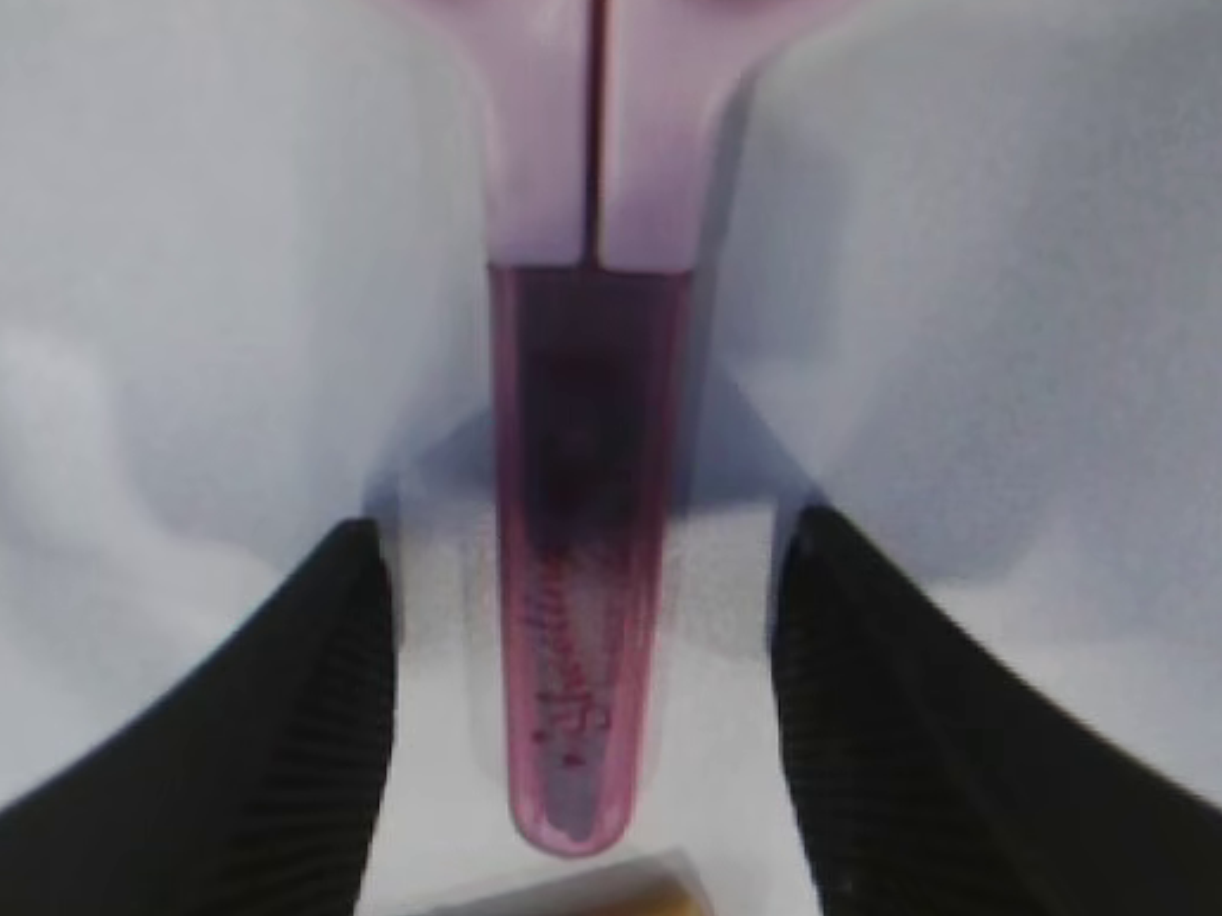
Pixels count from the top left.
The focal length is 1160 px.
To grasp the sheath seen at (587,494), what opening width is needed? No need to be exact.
~16 mm
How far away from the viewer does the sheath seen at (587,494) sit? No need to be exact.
~112 mm
